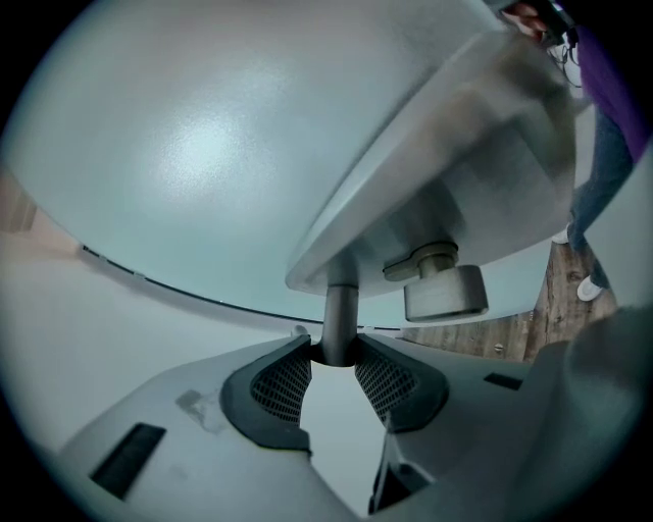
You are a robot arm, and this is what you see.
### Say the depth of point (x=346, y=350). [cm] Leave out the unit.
9.8

